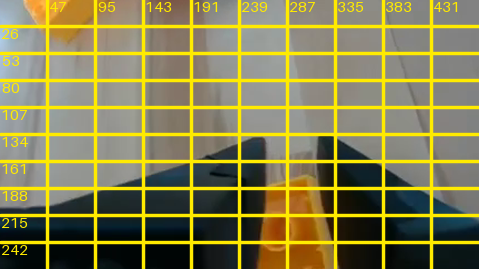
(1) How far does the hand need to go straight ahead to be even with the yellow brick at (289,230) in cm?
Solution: That'd be 1.2 cm.
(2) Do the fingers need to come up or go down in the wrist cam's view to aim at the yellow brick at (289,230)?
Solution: Go down.
